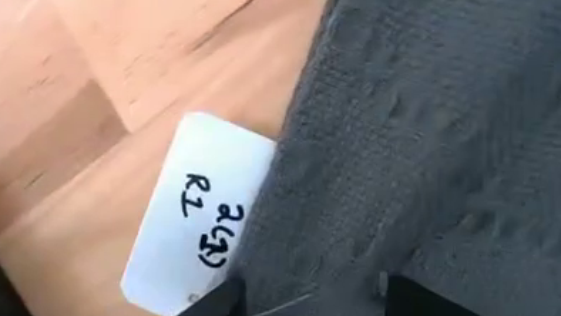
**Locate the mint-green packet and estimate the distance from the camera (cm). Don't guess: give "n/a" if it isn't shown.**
n/a

**Find a white tag. Give the pixel, then the depth in cm. Don't guess: give "n/a" if it isn't shown.**
(192, 218), 12.5cm

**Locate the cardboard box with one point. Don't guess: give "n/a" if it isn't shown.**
n/a

